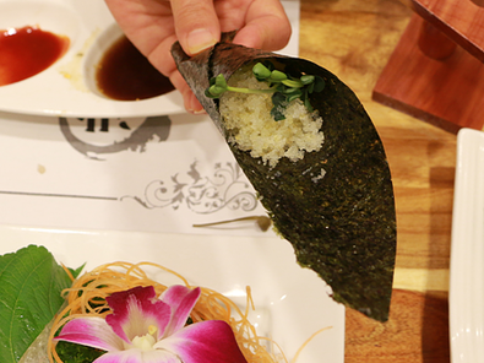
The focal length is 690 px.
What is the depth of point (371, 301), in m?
0.271
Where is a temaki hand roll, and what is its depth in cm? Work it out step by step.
Position in the image: (306, 164)
Endpoints: (223, 42), (387, 317)
Apparent span = sqrt((387 - 223)^2 + (317 - 42)^2) = 320 px
Physical span: about 13.7 cm
Distance from the camera = focal length * physical span / apparent span = 690 * 13.7 / 320 = 29.5 cm
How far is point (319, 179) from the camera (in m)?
0.295
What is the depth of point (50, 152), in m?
0.385
